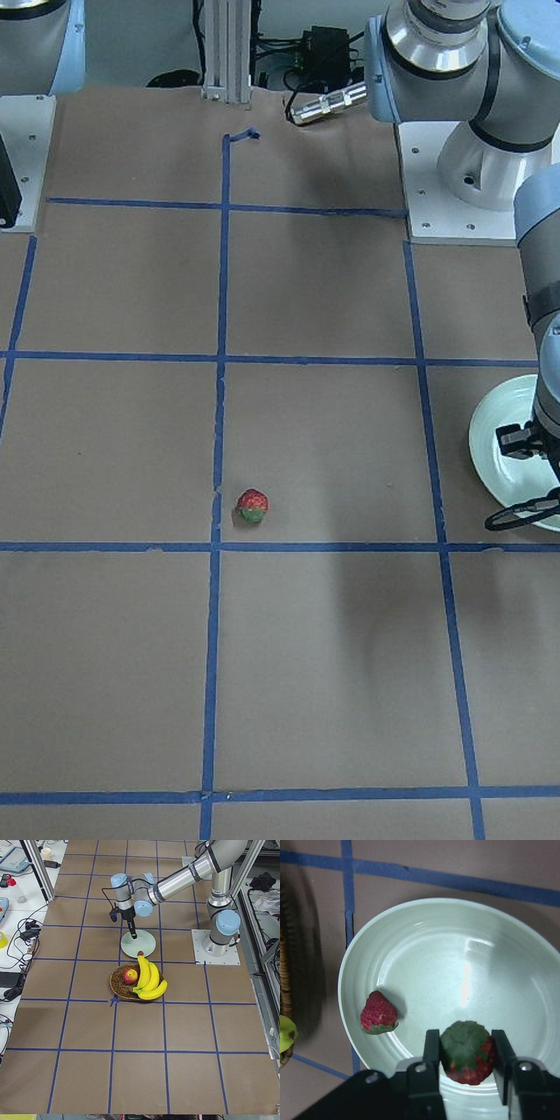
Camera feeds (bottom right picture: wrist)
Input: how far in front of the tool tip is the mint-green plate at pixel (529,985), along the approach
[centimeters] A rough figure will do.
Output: 4
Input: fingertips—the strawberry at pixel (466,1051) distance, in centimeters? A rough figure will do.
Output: 3
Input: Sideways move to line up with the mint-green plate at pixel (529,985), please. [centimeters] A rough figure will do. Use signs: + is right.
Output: 4
